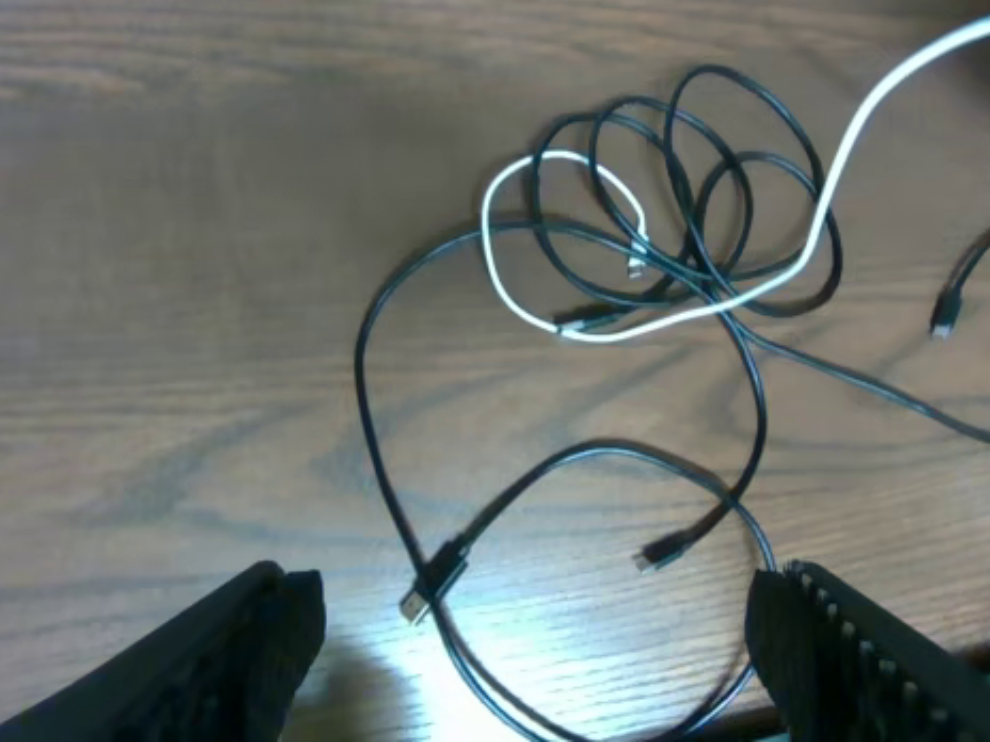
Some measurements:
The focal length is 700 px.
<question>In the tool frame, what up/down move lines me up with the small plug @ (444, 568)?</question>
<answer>Shift 17.9 cm down.</answer>
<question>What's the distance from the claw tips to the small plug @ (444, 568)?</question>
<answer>27.2 cm in a straight line.</answer>
